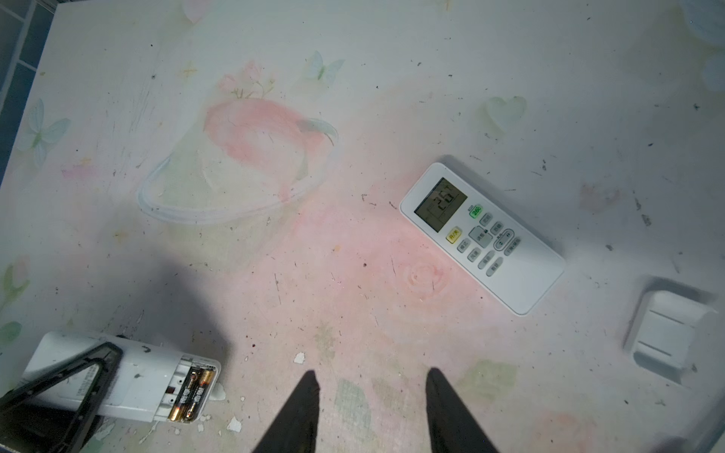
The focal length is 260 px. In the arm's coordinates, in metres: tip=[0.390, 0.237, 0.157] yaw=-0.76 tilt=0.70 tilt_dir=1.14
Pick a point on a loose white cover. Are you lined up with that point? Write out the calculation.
Loose white cover: pixel (667, 334)
Going straight down, the gripper lands at: (407, 327)
Gap right in the image ≈ 0.187 m
Gap up in the image ≈ 0.000 m
Image right, in the arm's axes = (cos(yaw), sin(yaw)) = (cos(-0.76), sin(-0.76)) = (0.725, -0.689)
Image up, in the arm's axes = (-sin(yaw), cos(yaw)) = (0.689, 0.725)
Move = gap right × image right + gap up × image up = 0.187 × (0.725, -0.689) + 0.000 × (0.689, 0.725) = (0.136, -0.129) m
New position = tip + move = (0.390, 0.237) + (0.136, -0.129) = (0.526, 0.108) m
Length of the move = √(0.136² + (-0.129)²) = 0.187 m
Lined up (within 0.02 m)? 0.187 ≥ 0.02, so no
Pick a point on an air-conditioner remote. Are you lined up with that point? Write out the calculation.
Air-conditioner remote: pixel (482, 236)
Going straight down, the gripper lands at: (407, 327)
Gap right in the image ≈ 0.065 m
Gap up in the image ≈ 0.070 m
Image right, in the arm's axes = (cos(yaw), sin(yaw)) = (cos(-0.76), sin(-0.76)) = (0.725, -0.689)
Image up, in the arm's axes = (-sin(yaw), cos(yaw)) = (0.689, 0.725)
Move = gap right × image right + gap up × image up = 0.065 × (0.725, -0.689) + 0.070 × (0.689, 0.725) = (0.095, 0.006) m
New position = tip + move = (0.390, 0.237) + (0.095, 0.006) = (0.485, 0.243) m
Length of the move = √(0.095² + 0.006²) = 0.095 m
Lined up (within 0.02 m)? 0.095 ≥ 0.02, so no
